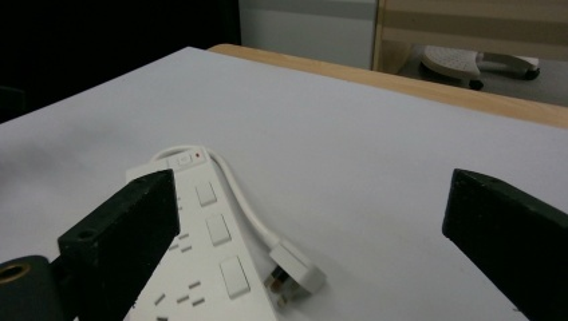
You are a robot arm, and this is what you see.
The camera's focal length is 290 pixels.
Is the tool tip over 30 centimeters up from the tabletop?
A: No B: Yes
A
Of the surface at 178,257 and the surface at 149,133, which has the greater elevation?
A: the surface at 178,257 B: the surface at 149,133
A
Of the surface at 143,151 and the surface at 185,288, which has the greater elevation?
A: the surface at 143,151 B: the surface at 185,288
B
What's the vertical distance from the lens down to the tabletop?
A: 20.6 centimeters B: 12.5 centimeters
A
